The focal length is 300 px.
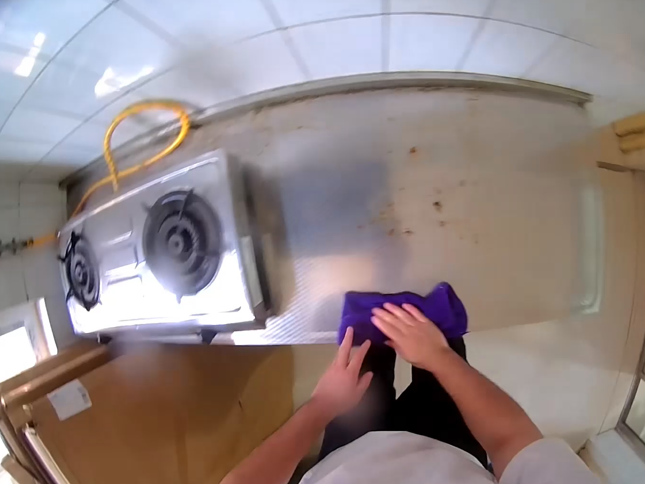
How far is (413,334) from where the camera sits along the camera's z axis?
0.530 metres

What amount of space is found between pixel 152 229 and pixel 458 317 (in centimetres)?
69.4

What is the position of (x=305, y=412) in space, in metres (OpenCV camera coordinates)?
(-0.035, 0.298, 0.455)

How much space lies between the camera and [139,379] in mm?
620

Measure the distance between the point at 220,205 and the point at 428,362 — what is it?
1.636ft

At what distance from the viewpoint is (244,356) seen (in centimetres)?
100.1

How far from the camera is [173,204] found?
561 mm

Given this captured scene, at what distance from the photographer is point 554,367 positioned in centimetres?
175.6

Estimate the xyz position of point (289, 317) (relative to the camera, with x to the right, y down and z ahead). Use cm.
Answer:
(-14.2, 31.3, 119.3)

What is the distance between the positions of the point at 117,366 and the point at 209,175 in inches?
23.10

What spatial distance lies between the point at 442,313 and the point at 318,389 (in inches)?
11.68

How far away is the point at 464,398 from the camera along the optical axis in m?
0.390

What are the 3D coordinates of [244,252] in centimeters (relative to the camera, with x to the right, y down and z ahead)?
(-15.1, 1.8, 55.7)

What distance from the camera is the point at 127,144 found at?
675mm

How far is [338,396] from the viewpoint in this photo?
0.470 meters

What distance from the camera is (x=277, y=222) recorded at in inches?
24.73
